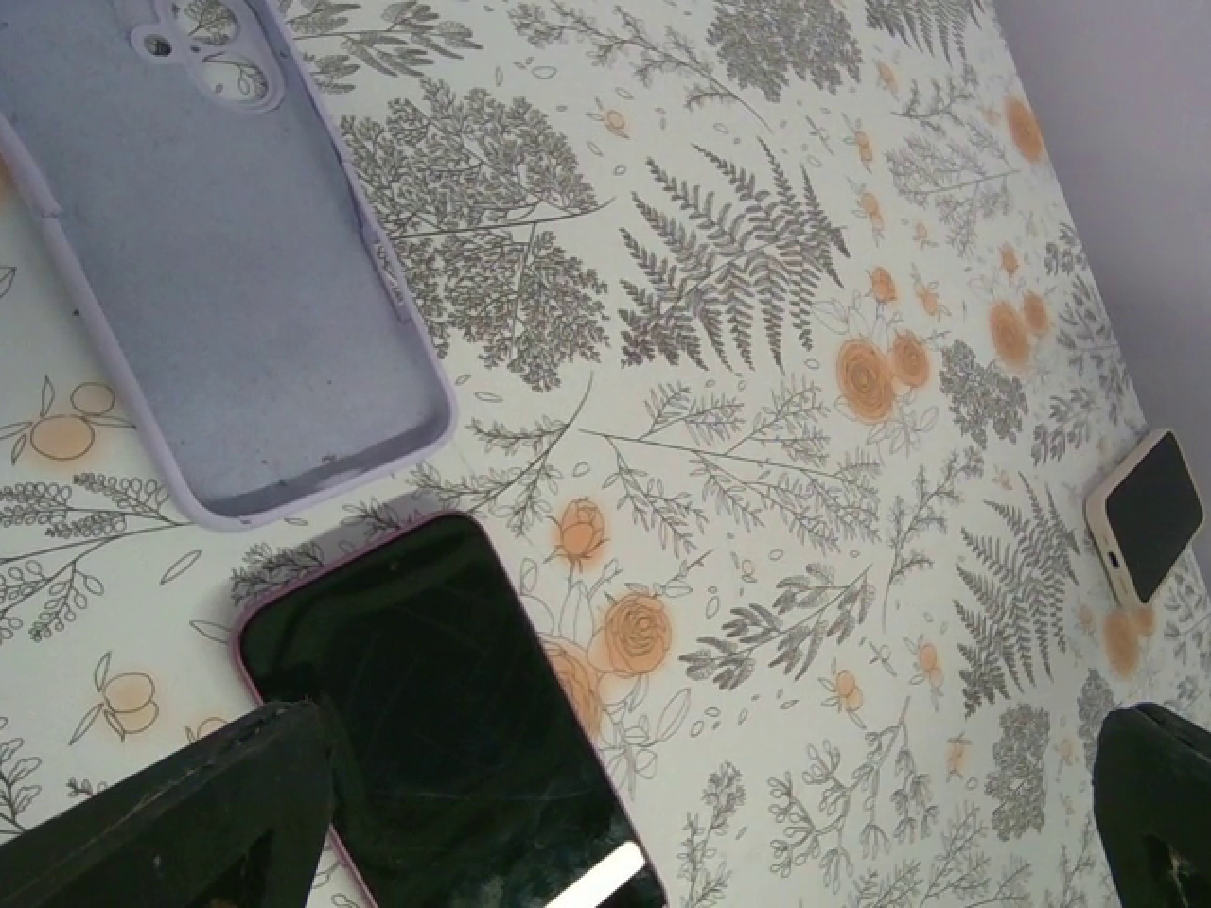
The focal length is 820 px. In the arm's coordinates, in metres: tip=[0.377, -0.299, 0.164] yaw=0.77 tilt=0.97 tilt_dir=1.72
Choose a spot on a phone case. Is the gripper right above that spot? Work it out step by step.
Phone case: at (161, 131)
Where the gripper would land: (329, 730)
Offset right in the image: about -0.062 m
Offset up in the image: about 0.150 m
Image right, in the arm's axes = (cos(yaw), sin(yaw)) = (cos(0.77), sin(0.77)) = (0.718, 0.696)
Image up, in the arm's axes = (-sin(yaw), cos(yaw)) = (-0.696, 0.718)
Move = offset right * image right + offset up * image up = -0.062 * (0.718, 0.696) + 0.150 * (-0.696, 0.718) = (-0.149, 0.065) m
New position = tip + move = (0.377, -0.299) + (-0.149, 0.065) = (0.228, -0.234) m
Length of the move = sqrt((-0.149)^2 + 0.065^2) = 0.163 m
Lined up (within 0.02 m)? 0.163 >= 0.02, so no
